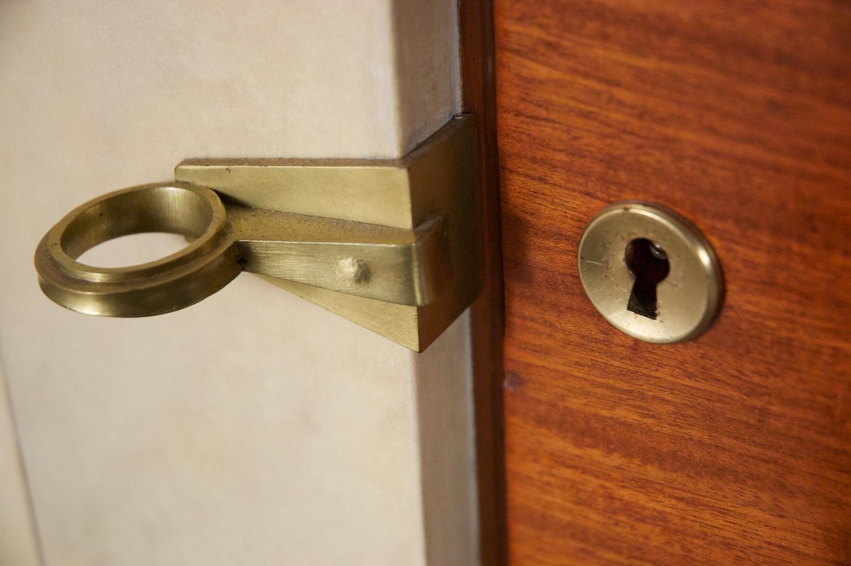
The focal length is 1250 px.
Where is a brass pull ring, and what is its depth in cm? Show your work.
Position in the image: (232, 254)
Opposite edges: (38, 250), (447, 257)
Apparent size = √((447 - 38)² + (257 - 250)²) = 409 px
Physical size ≈ 8.3 cm
Distance from the camera = focal length × physical size / apparent size = 1250 × 8.3 / 409 = 25.4 cm
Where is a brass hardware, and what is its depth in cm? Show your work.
Position in the image: (294, 235)
Opposite edges: (38, 252), (477, 225)
Apparent size = √((477 - 38)² + (252 - 225)²) = 440 px
Physical size ≈ 9.1 cm
Distance from the camera = focal length × physical size / apparent size = 1250 × 9.1 / 440 = 25.9 cm
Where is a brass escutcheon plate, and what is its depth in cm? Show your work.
Position in the image: (645, 289)
Opposite edges: (592, 219), (708, 325)
Apparent size = √((708 - 592)² + (325 - 219)²) = 157 px
Physical size ≈ 3.2 cm
Distance from the camera = focal length × physical size / apparent size = 1250 × 3.2 / 157 = 25.5 cm
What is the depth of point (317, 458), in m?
0.296
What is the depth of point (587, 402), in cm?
28.0
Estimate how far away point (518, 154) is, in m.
0.264
